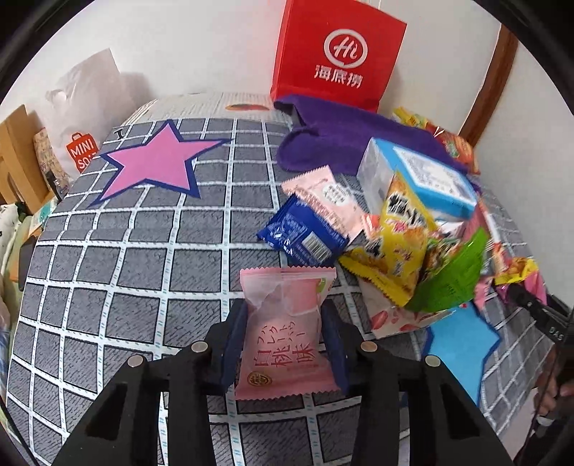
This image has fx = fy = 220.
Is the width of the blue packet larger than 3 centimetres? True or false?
true
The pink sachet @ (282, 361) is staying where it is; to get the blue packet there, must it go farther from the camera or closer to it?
closer
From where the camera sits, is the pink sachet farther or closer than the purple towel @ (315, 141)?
closer
